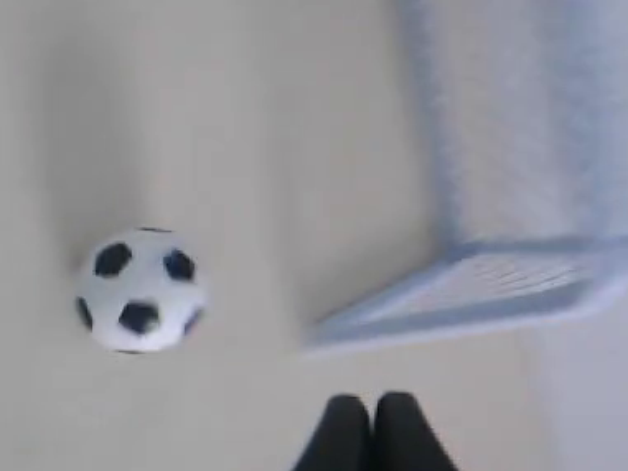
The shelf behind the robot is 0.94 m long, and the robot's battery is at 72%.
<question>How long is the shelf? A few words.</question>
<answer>0.94 m</answer>
<question>Which is closest to the camera between point (x=292, y=310) and the ball located at (x=139, y=292)?</question>
<answer>the ball located at (x=139, y=292)</answer>
<question>How far apart are point (x=190, y=373) and point (x=38, y=414) in real space, point to point?</question>
<answer>4.7 cm</answer>
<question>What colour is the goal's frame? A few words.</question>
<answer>Pale bluish grey</answer>
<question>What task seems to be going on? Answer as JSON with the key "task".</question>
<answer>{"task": "move the soccer ball into the goal"}</answer>
<question>Calculate the distance from point (x=32, y=15) to the ball located at (x=139, y=292).</question>
<answer>8.4 cm</answer>
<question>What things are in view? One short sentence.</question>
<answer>A toy soccer ball, a small goal with a net, and the dark tips of a gripper on a pale surface.</answer>
